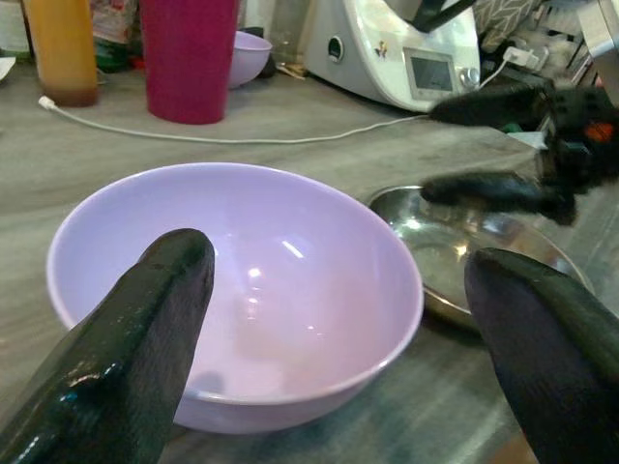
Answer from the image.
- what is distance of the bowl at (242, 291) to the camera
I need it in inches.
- around 8.5 in
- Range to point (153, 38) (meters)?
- around 0.367 m
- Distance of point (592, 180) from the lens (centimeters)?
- around 22.0 cm
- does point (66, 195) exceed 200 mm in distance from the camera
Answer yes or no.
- yes
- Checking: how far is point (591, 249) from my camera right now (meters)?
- around 0.375 m
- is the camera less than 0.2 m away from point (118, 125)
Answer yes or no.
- no
